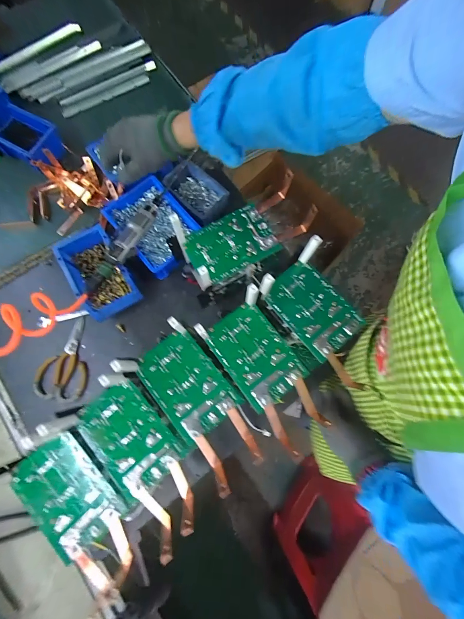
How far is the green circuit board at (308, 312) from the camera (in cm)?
46.2
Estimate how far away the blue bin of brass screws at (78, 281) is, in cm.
59.5
